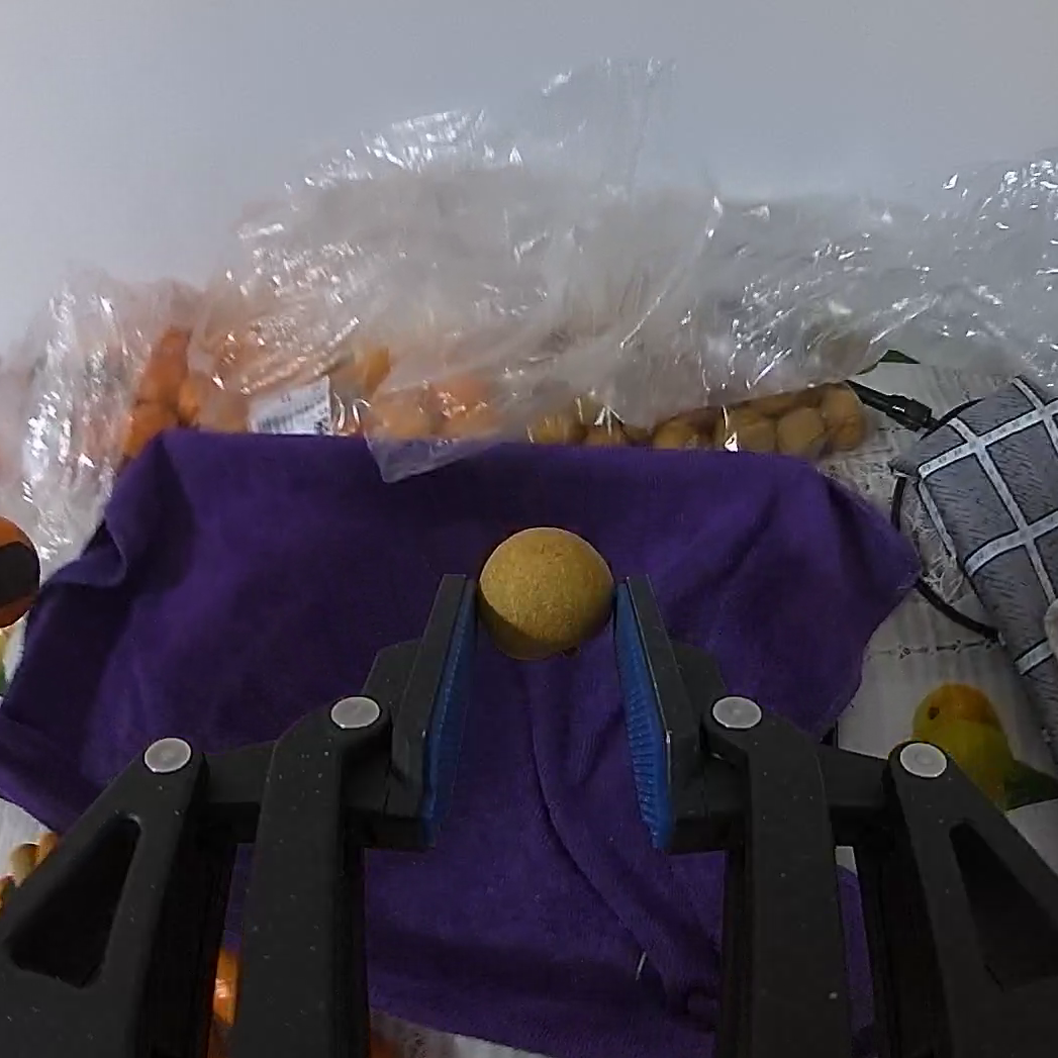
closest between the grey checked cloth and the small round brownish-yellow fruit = The small round brownish-yellow fruit.
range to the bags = 26.8 centimeters.
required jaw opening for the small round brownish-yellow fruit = 2.6 centimeters.
